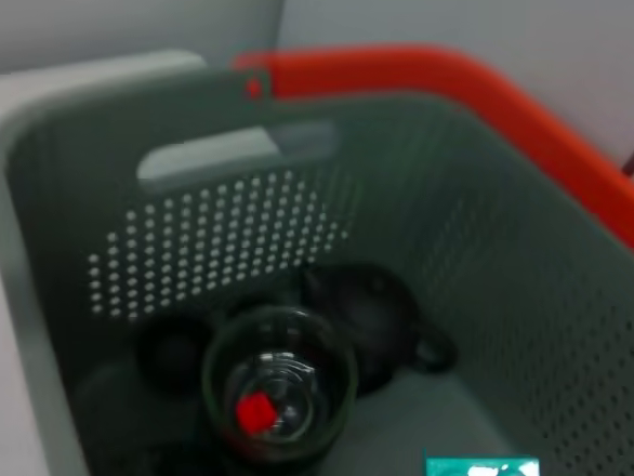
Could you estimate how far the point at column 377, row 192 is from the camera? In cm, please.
40.9 cm

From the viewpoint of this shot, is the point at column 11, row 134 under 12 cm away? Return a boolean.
false

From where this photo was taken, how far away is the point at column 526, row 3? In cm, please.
36.2 cm

